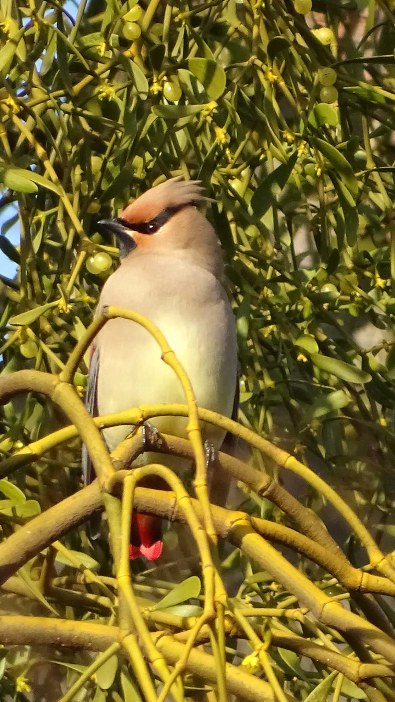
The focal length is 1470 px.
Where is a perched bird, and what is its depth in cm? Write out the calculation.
Location: (179, 312)
Edges: (148, 557), (174, 178)
Size in the image = sqrt((174 - 148)^2 + (557 - 178)^2) = 380 px
Actual size ≈ 16.0 cm
Distance from the camera = focal length * actual size / size in the image = 1470 * 16.0 / 380 = 61.9 cm
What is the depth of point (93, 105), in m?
0.581
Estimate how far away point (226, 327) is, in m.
0.605
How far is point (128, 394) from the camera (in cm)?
60.9
